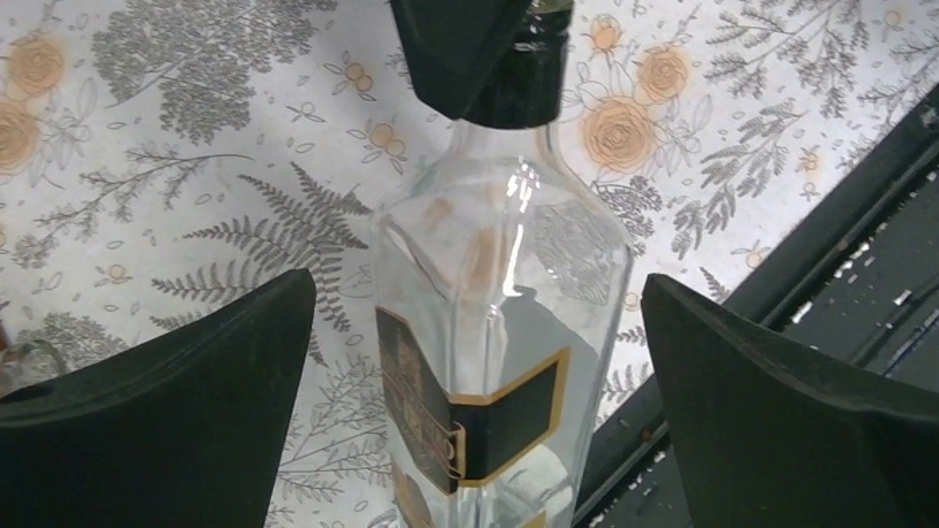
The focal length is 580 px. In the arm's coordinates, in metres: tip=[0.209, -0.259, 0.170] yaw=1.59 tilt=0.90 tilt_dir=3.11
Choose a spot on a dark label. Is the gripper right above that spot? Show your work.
Dark label: at (468, 433)
Going straight down, the gripper lands at: (480, 284)
Gap right in the picture ≈ -0.003 m
Gap up in the picture ≈ -0.041 m
Picture right, in the arm's axes = (cos(yaw), sin(yaw)) = (cos(1.59), sin(1.59)) = (-0.019, 1.000)
Picture up, in the arm's axes = (-sin(yaw), cos(yaw)) = (-1.000, -0.019)
Move = gap right * picture right + gap up * picture up = -0.003 * (-0.019, 1.000) + (-0.041) * (-1.000, -0.019) = (0.041, -0.002) m
Target = tip + move = (0.209, -0.259) + (0.041, -0.002) = (0.250, -0.261) m
Distance to move = sqrt(0.041^2 + (-0.002)^2) = 0.041 m
Lined up (within 0.02 m)? 0.041 >= 0.02, so no
